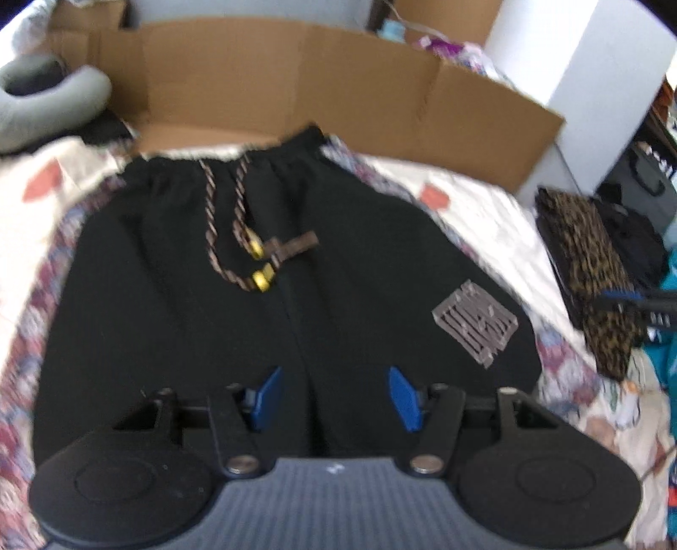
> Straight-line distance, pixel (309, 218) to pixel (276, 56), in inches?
11.9
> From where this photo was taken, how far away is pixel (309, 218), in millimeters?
330
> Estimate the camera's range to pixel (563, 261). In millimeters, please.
394
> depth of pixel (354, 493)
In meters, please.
0.053
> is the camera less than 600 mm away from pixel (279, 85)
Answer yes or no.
yes
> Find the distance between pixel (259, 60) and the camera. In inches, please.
14.9
